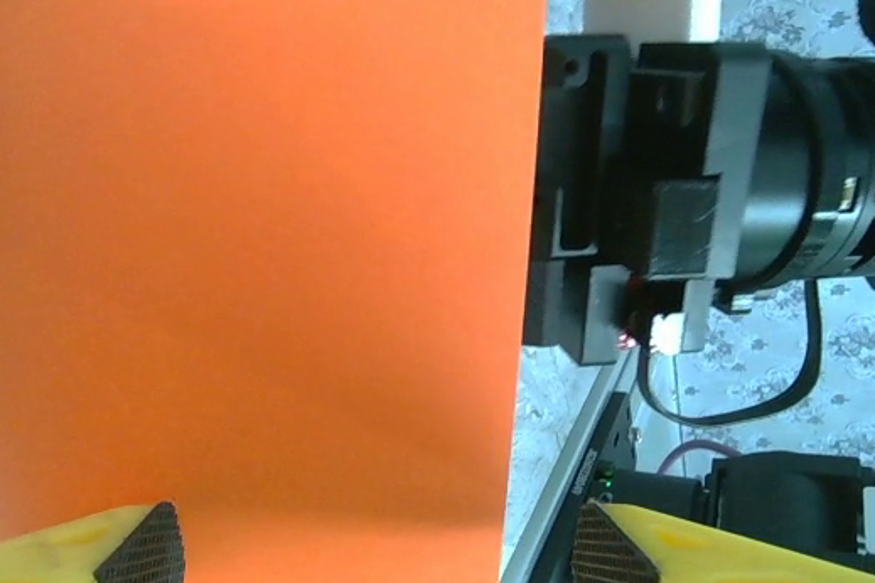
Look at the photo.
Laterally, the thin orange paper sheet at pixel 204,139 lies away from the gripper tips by 2.3 cm left.
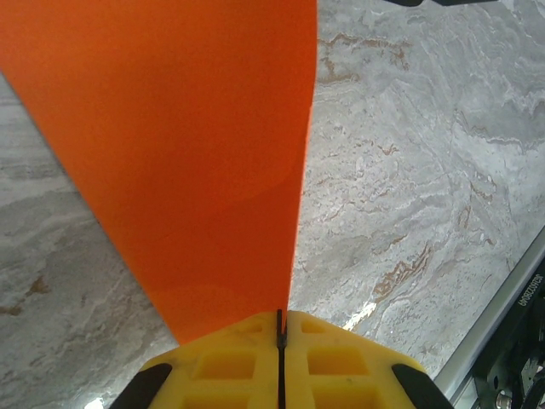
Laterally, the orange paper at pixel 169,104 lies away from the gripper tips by 3.5 cm left.
